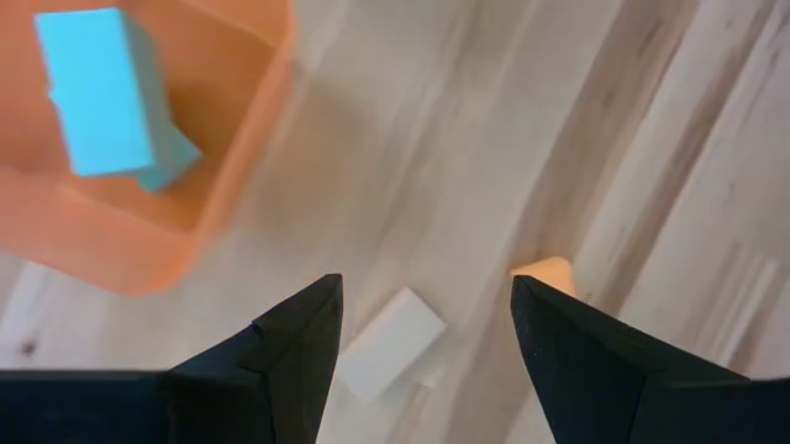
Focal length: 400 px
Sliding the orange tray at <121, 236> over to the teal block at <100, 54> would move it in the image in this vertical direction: up.
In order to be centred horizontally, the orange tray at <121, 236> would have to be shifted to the right.
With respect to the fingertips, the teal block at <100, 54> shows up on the left side of the frame.
